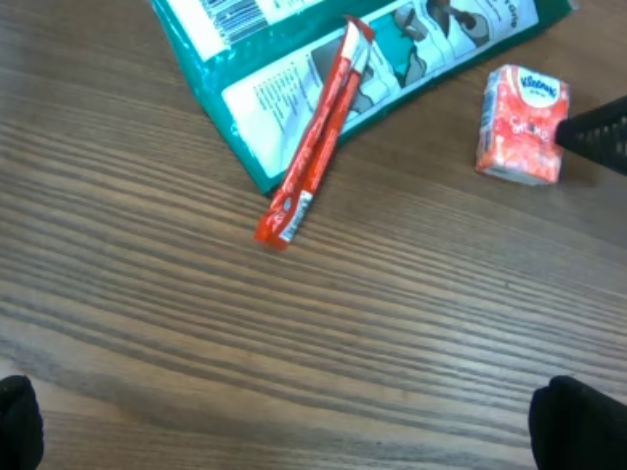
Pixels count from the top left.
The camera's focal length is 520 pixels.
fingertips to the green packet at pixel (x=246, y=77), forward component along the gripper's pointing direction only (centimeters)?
24.7 cm

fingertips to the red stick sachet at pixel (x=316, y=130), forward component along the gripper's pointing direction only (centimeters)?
23.4 cm

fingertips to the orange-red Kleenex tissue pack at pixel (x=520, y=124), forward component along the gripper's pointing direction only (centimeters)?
27.3 cm

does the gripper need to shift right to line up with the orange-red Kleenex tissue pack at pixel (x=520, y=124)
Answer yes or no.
Yes

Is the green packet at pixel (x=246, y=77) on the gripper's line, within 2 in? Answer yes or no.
Yes

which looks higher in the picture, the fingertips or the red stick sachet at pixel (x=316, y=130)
The red stick sachet at pixel (x=316, y=130)

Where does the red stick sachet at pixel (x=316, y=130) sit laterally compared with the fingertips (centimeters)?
Right 1.4 cm

